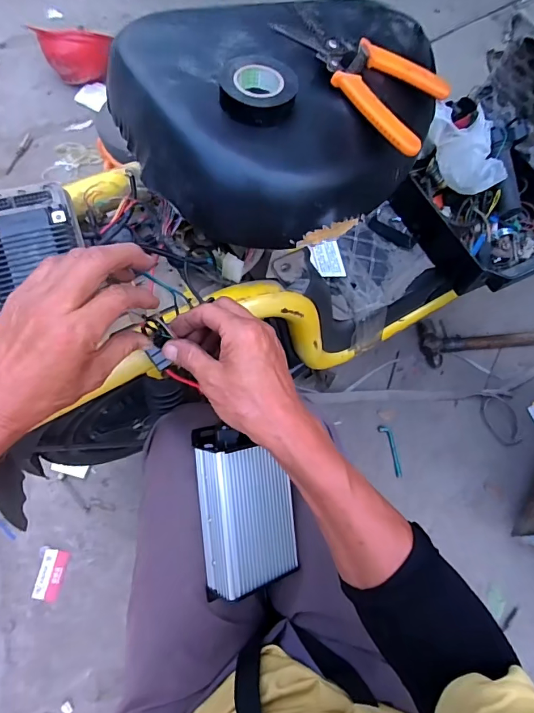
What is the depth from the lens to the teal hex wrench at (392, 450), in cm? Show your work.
Edge pixels: (380, 424), (401, 476)
Real size parallel to the image plane ≈ 12.4 cm
Size in pixels = √((401 - 380)² + (476 - 424)²) = 56 px
Focal length ≈ 430 px
Distance from the camera = focal length × real size / size in pixels = 430 × 12.4 / 56 = 95.2 cm
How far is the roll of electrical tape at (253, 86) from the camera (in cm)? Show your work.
Edge pixels: (219, 90), (298, 90)
Real size parallel to the image plane ≈ 6.2 cm
Size in pixels = 298 - 219 = 79 px
Distance from the camera = focal length × real size / size in pixels = 430 × 6.2 / 79 = 33.7 cm
